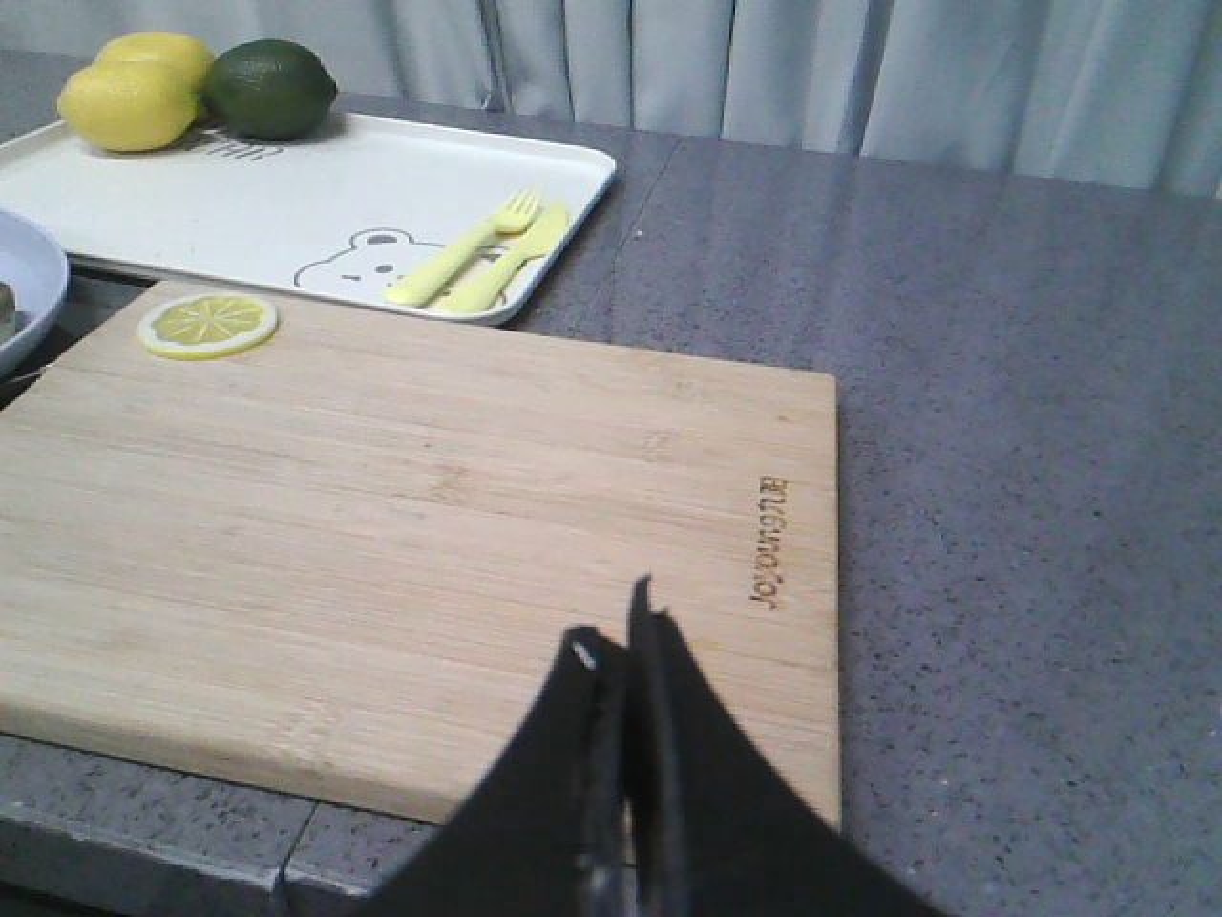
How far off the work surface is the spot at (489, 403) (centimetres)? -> It's 1.7 centimeters up.
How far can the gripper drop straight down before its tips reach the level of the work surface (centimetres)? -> I'd estimate 14.2 centimeters.
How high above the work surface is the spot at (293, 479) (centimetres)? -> Its height is 1.6 centimeters.
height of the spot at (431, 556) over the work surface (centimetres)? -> Its height is 1.6 centimeters.
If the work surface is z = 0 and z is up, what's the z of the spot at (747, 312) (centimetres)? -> It's 0.0 centimeters up.
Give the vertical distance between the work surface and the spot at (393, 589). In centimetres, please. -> It's 1.6 centimeters up.
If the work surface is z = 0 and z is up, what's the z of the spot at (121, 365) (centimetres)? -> It's 1.6 centimeters up.
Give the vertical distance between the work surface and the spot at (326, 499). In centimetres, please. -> It's 1.6 centimeters up.
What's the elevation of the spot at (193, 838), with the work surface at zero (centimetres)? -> Its height is 0.0 centimeters.
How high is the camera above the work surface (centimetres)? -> The camera is at 23.6 centimeters.
